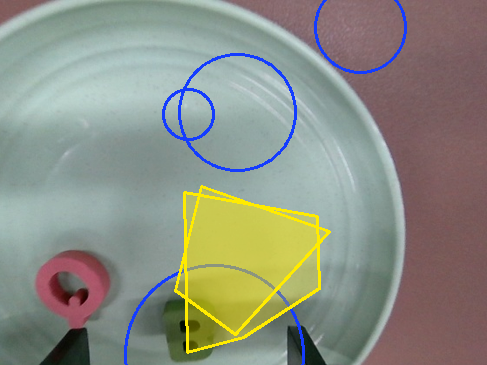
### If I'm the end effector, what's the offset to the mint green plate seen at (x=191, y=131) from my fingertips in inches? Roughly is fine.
The move is 0 inches right, 4 inches up and 1 inch back.

